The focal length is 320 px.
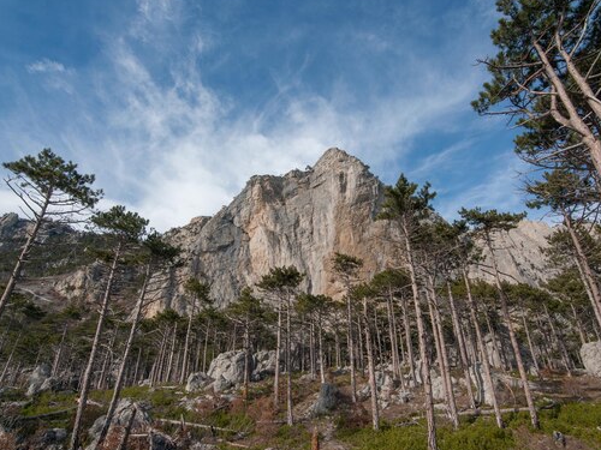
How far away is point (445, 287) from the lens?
28.2 meters

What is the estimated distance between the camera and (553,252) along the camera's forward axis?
22712mm

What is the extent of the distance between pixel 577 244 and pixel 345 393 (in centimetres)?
1991

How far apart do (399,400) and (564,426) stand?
37.5ft

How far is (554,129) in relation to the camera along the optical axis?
10920 mm

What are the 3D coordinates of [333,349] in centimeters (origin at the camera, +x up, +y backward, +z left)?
(-2348, -6080, -630)

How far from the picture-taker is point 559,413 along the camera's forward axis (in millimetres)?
16502

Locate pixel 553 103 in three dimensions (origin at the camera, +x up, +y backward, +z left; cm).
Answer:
(334, -859, -698)

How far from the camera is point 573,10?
30.4 feet

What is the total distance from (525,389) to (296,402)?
16.1 metres

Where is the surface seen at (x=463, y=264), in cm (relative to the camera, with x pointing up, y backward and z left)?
(-264, -2116, -1087)

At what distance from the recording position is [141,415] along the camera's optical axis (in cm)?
1760

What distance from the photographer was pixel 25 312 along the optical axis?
4031 cm

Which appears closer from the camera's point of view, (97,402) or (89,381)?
(89,381)

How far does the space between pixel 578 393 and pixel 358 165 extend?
193ft

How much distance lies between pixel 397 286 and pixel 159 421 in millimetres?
20398

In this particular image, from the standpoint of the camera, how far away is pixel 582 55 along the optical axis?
956cm

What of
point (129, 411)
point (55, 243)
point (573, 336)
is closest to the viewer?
point (55, 243)

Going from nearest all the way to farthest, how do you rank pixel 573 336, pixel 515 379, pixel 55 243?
pixel 55 243 < pixel 515 379 < pixel 573 336

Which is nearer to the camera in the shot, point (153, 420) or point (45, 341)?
point (153, 420)

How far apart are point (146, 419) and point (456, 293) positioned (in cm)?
2563

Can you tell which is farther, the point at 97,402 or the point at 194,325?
the point at 194,325

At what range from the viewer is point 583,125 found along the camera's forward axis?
7.69 meters
